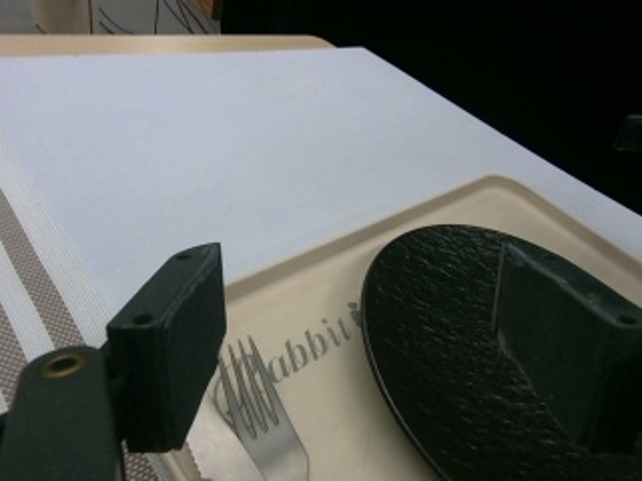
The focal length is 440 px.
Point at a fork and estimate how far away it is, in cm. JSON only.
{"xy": [263, 427], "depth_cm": 19.0}
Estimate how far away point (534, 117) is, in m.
0.880
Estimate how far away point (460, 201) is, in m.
0.387
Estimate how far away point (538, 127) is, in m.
0.875
